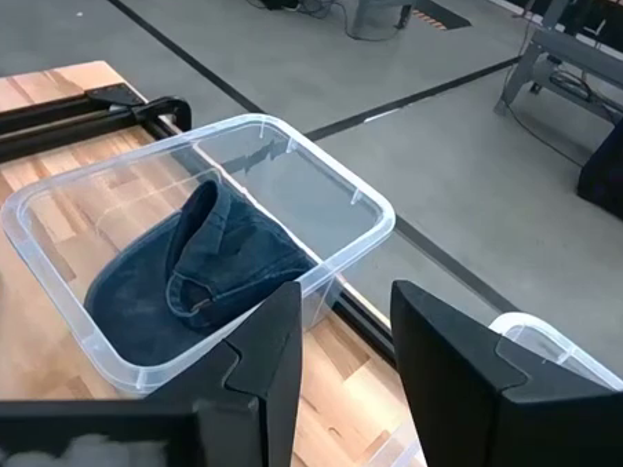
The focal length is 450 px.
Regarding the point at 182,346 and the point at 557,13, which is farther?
the point at 557,13

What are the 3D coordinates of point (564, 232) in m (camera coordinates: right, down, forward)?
(1.208, -0.007, 2.131)

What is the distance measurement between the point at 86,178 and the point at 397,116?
2.449 m

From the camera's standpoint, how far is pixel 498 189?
228.0 cm

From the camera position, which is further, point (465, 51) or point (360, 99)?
point (465, 51)

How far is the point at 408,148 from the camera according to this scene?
240.5 centimetres

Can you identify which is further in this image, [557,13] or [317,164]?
[557,13]

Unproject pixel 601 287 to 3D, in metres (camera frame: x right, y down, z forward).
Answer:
(1.243, 0.230, 1.909)

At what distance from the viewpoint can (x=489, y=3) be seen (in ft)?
15.390

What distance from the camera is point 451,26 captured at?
153.87 inches

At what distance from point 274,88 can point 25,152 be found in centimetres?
213.7

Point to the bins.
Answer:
[301,303]

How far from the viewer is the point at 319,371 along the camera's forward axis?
0.430 m

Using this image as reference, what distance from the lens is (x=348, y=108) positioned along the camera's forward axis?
2.565m

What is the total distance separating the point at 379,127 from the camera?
8.200 feet

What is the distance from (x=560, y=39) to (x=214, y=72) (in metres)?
1.962

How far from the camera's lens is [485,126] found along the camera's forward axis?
2.735 meters

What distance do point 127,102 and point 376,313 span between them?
0.446 meters
